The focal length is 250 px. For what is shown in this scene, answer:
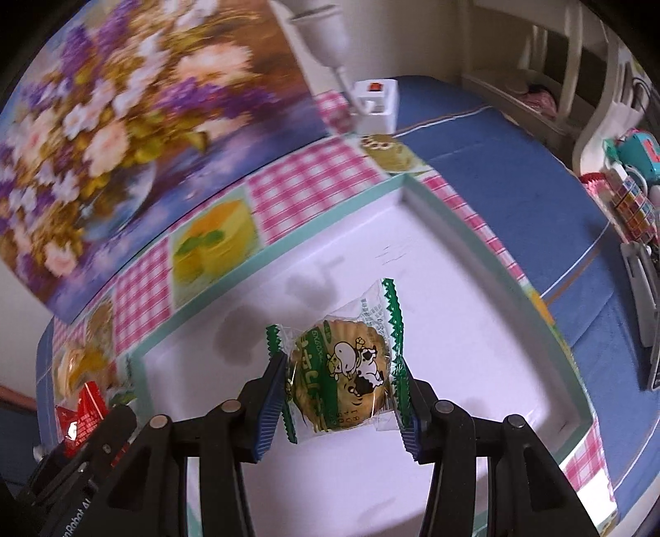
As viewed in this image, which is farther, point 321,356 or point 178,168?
point 178,168

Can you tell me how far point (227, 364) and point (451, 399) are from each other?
163mm

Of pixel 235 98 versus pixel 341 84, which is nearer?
pixel 341 84

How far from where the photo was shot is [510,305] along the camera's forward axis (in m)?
0.138

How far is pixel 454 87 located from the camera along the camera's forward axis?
0.273 metres

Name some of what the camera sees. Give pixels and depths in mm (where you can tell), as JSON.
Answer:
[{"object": "red packet", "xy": [83, 417]}, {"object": "white tray", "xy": [433, 256], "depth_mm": 175}]

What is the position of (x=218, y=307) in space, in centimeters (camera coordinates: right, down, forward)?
(-9.5, 1.4, 19.3)

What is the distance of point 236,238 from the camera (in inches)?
9.09

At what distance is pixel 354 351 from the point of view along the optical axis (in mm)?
94

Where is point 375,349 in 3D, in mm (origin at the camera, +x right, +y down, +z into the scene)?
(16, 22, 93)

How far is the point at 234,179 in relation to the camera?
26.5 cm

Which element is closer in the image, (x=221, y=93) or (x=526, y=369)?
(x=526, y=369)

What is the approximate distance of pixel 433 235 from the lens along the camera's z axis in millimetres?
181

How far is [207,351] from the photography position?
0.188 meters

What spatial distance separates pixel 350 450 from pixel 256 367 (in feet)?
0.290

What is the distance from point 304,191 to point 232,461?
231 mm

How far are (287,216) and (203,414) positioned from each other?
18.8 cm

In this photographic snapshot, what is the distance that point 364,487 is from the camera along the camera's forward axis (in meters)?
0.125
